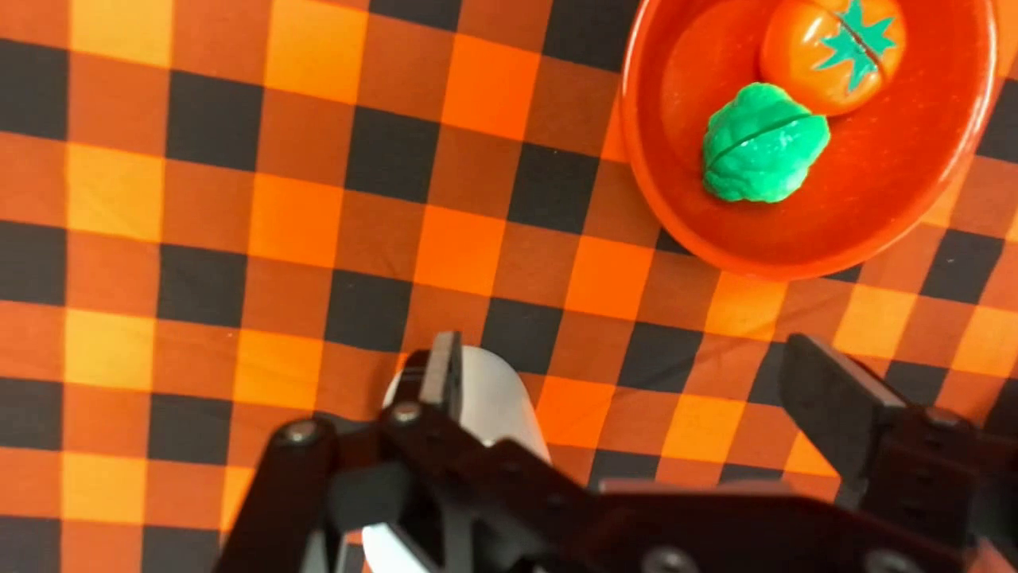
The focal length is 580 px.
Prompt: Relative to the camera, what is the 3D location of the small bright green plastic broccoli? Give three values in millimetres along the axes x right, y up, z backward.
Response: (109, 61, -249)

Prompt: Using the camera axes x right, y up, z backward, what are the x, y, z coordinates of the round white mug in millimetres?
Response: (-6, -49, -278)

